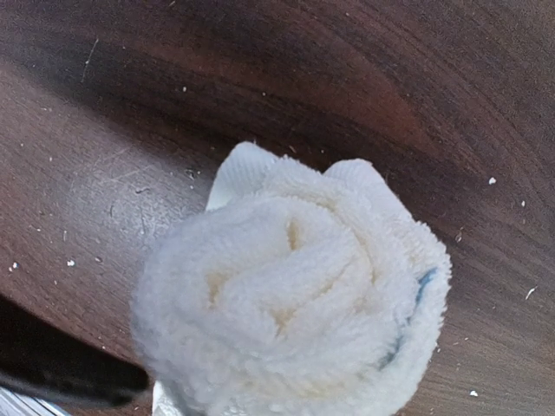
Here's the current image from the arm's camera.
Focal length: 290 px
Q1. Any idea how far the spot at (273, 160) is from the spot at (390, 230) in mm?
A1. About 39 mm.

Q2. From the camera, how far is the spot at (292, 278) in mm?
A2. Looks like 62 mm.

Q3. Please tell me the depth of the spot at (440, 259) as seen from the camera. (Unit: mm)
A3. That's 79 mm.

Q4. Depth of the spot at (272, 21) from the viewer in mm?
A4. About 84 mm from the camera.

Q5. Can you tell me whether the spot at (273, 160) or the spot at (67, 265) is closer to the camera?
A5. That would be the spot at (273, 160).

